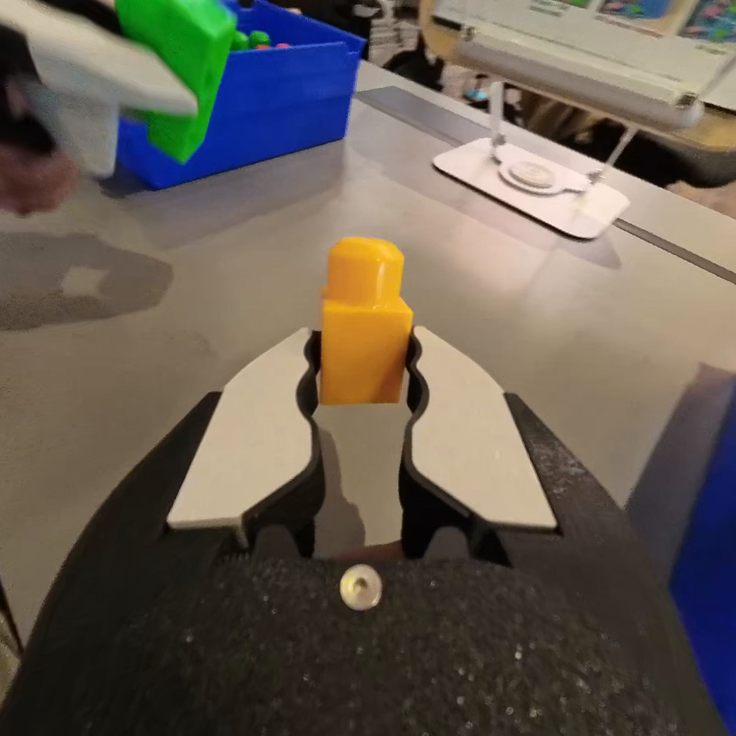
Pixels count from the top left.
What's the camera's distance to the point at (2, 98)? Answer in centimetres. 13
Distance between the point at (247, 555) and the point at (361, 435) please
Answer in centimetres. 14
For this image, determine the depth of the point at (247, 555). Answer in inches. 3
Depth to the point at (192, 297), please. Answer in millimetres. 250
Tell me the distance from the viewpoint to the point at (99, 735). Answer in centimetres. 4
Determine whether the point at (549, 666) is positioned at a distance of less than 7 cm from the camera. yes
